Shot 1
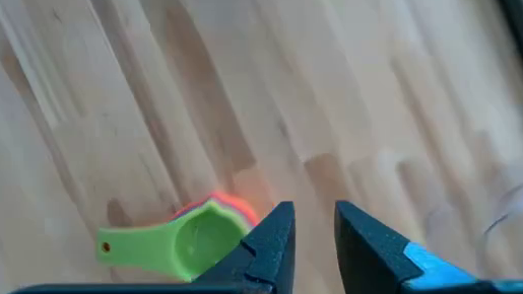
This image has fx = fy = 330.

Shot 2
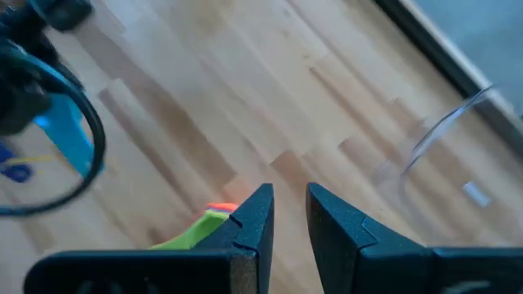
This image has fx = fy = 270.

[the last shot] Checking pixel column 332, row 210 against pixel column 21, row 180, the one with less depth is pixel column 332, row 210.
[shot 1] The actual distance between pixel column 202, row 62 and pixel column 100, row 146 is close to 5.3 in.
